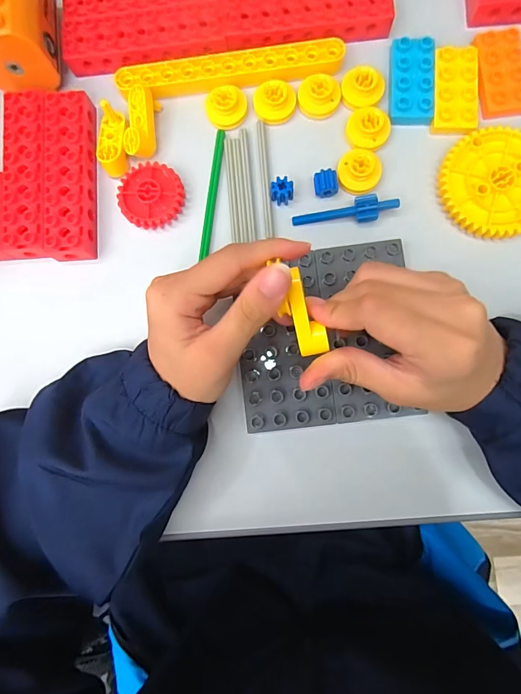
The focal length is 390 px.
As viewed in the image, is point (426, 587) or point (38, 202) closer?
point (38, 202)

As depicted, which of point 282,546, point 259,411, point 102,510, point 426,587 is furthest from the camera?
point 282,546

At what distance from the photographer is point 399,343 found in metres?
0.185

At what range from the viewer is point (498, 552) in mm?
853

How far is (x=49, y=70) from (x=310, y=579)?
1.632ft

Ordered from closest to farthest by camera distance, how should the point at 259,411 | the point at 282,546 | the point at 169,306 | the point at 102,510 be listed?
1. the point at 169,306
2. the point at 102,510
3. the point at 259,411
4. the point at 282,546

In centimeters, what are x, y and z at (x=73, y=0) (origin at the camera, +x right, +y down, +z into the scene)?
(-14.4, -26.8, 29.9)

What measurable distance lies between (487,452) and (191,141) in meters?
0.309

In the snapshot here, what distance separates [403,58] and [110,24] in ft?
0.735

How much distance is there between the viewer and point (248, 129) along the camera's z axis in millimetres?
303

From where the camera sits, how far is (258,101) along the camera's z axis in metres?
0.297

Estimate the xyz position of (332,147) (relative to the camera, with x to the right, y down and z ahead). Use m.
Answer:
(0.055, -0.155, 0.299)

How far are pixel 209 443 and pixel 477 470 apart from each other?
7.50 inches

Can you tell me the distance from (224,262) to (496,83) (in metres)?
0.256

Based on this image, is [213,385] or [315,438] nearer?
[213,385]

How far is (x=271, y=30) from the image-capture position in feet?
0.968

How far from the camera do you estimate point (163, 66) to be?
299 millimetres

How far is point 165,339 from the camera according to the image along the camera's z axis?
0.211m

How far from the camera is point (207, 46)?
11.73 inches

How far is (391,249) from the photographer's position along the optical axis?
11.00 inches

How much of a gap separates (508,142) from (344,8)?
0.157 meters

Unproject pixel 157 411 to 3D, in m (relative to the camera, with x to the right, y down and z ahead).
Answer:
(-0.059, 0.037, 0.224)

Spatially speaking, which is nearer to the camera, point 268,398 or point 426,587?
point 268,398
